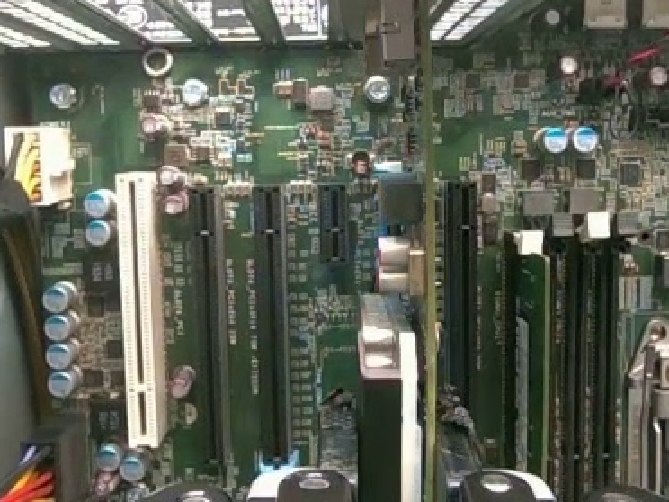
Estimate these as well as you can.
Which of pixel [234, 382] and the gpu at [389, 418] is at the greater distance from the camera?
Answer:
I think pixel [234, 382].
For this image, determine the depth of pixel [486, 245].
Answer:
It's about 23.1 centimeters away.
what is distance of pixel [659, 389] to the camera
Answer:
Roughly 23.5 centimeters.
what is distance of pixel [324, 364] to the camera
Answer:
About 23.7 centimeters.
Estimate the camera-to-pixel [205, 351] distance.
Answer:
About 23.4 centimeters from the camera.
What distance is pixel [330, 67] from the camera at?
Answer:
Depth: 22.4 centimeters.
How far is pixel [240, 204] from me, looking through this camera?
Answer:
Somewhere near 23.0 centimeters.
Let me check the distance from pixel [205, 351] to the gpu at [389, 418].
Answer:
12.1 centimeters
